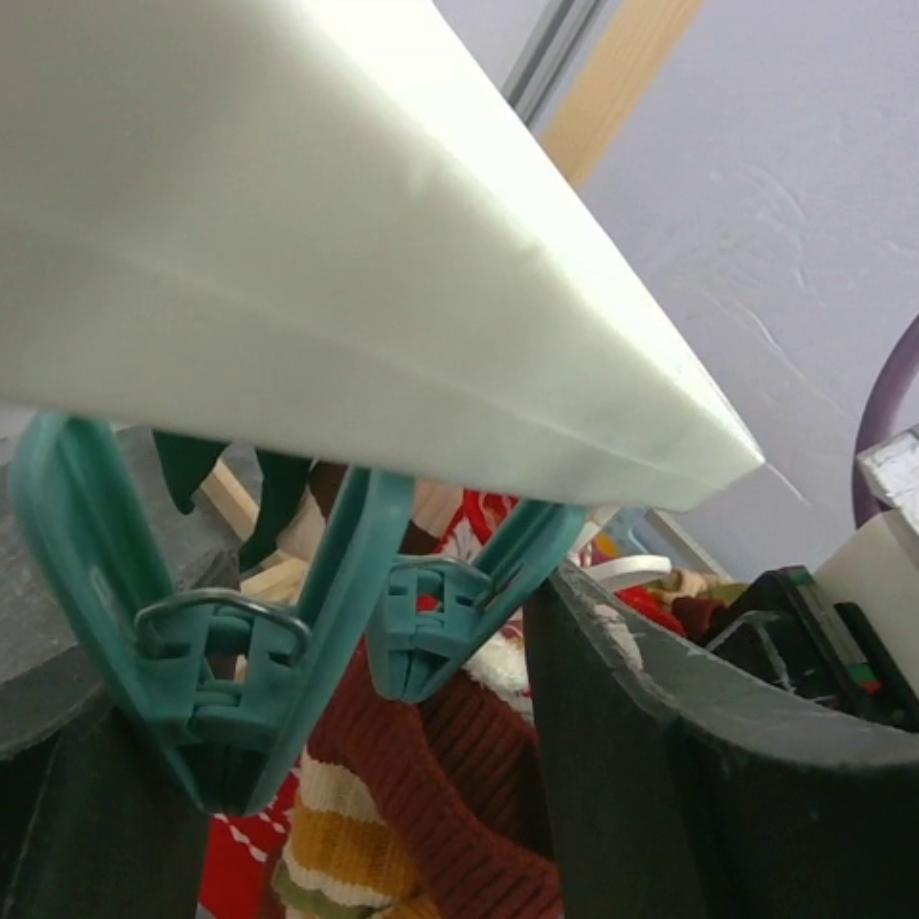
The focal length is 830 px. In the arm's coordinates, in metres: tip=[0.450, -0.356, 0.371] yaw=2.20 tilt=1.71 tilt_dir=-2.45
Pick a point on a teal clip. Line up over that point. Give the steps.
Teal clip: pixel (425, 642)
Spot straight below the gripper: below the picture
Offset right in the picture ~ 0.001 m
Offset up in the picture ~ -0.028 m (measured parallel to the ground, though from here the point appears above the landing spot)
Picture right, in the arm's axes = (cos(yaw), sin(yaw)) = (cos(2.20), sin(2.20)) = (-0.589, 0.808)
Picture up, in the arm's axes = (-sin(yaw), cos(yaw)) = (-0.808, -0.589)
Move = offset right * picture right + offset up * picture up = 0.001 * (-0.589, 0.808) + (-0.028) * (-0.808, -0.589) = (0.022, 0.017) m
Goal = tip + move = (0.450, -0.356) + (0.022, 0.017) = (0.472, -0.339) m
Length of the move = sqrt(0.022**2 + 0.017**2) = 0.028 m
Lined up to begin with (within 0.02 m)? 0.028 >= 0.02, so no
